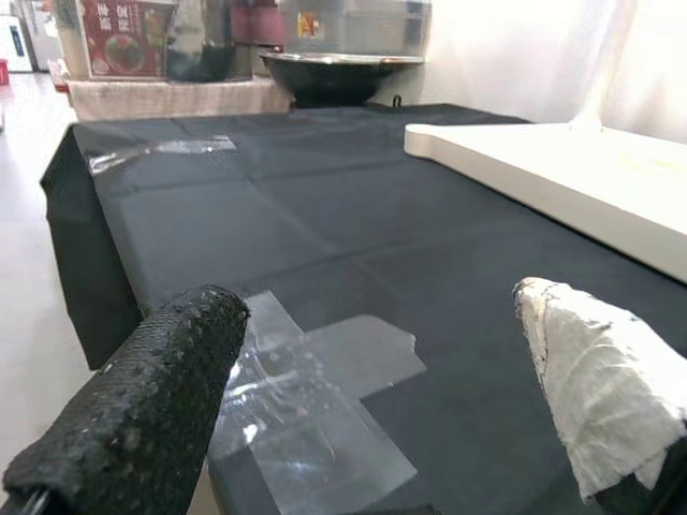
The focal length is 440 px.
If you measured straight from the surface at x=436, y=483 to the surface at x=246, y=245 with a ruler, what would you get (cm)? Number only.
Answer:
22
Tell me if the surface at x=436, y=483 is farther away than the surface at x=322, y=176.
Answer:
No.
Depth to the surface at x=426, y=455, please. Use cm. Number only.
Answer:
18
Depth of the surface at x=55, y=217 from the viewer (cm)? Number only.
Answer:
69
Depth of the surface at x=246, y=245 from the viewer (cm)? Number only.
Answer:
33
Give me the depth of the surface at x=407, y=338. Use cm. Number only.
Answer:
24
What distance separates the surface at x=50, y=482 from the camera (cm)? Number only.
Answer:
5
